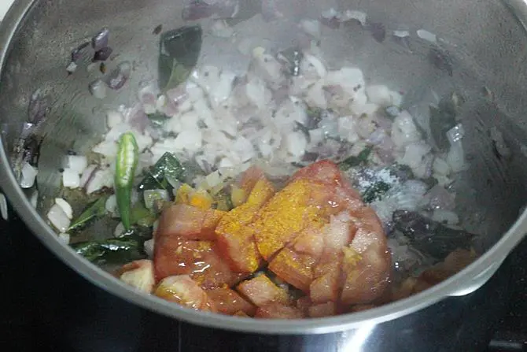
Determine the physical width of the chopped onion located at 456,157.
0.3 inches
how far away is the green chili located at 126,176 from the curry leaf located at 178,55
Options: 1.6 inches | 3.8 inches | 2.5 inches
2.5 inches
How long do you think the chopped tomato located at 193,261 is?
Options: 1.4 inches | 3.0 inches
1.4 inches
